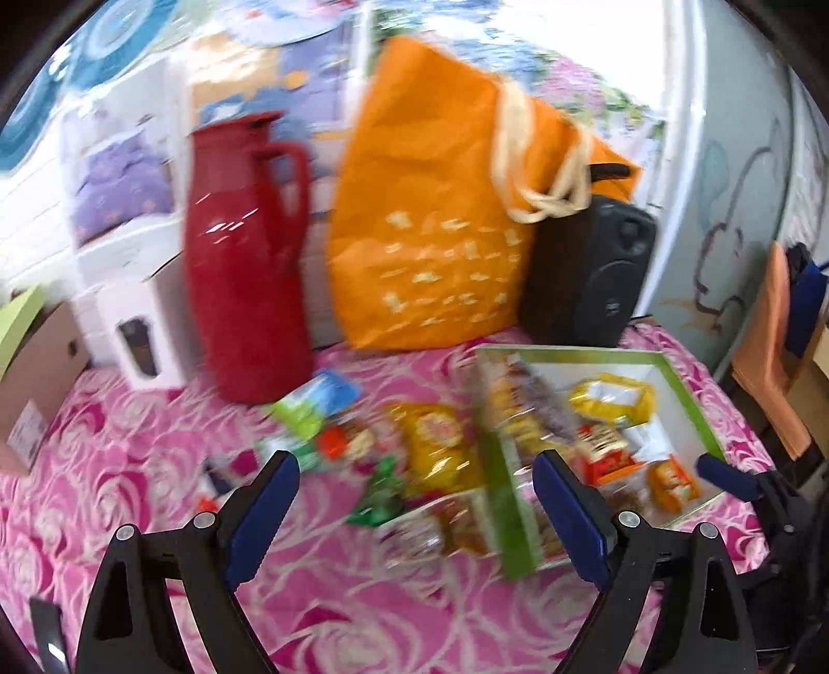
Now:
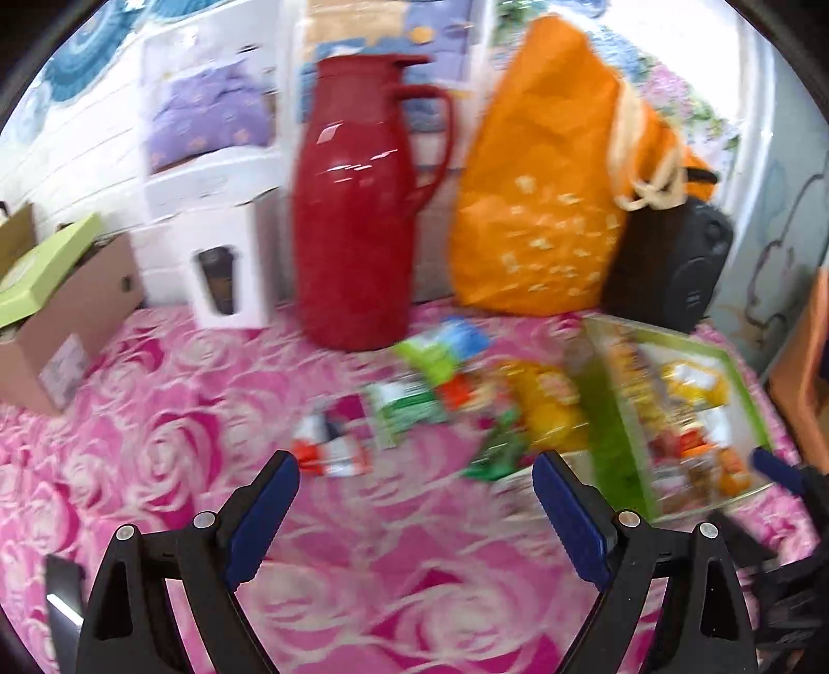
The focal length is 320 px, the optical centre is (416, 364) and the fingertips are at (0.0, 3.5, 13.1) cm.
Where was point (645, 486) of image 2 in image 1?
[528, 531]
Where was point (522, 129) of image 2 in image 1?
[380, 164]
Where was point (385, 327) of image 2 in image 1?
[280, 380]
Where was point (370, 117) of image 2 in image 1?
[236, 180]
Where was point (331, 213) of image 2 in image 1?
[216, 275]
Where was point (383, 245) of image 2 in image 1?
[264, 300]
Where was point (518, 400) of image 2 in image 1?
[404, 443]
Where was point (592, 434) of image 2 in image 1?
[487, 471]
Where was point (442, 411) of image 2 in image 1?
[323, 462]
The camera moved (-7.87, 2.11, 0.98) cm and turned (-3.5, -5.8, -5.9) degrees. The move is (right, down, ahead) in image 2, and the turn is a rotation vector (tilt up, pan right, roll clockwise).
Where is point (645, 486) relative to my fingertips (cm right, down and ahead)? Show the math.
Same point in image 1: (528, 531)
Lens distortion: too large to triangulate
Depth ≈ 16.8 cm
Right of the camera ≈ 15.9 cm
Down from the camera ≈ 8.5 cm
From the fingertips = (right, down, depth) - fingertips = (15.9, 8.5, 16.8) - (0.0, 3.5, 13.1) = (15.9, 5.0, 3.7) cm
If I closed now, would that point be between the fingertips? no
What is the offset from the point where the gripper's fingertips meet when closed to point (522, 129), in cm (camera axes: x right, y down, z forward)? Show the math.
Same point in image 1: (380, 164)
Lens distortion: too large to triangulate
Depth ≈ 20.7 cm
Right of the camera ≈ 9.0 cm
Down from the camera ≈ -20.0 cm
From the fingertips = (right, down, depth) - fingertips = (9.0, -20.0, 20.7) - (0.0, 3.5, 13.1) = (9.0, -23.5, 7.6) cm
If I closed now, would that point be between the fingertips? no
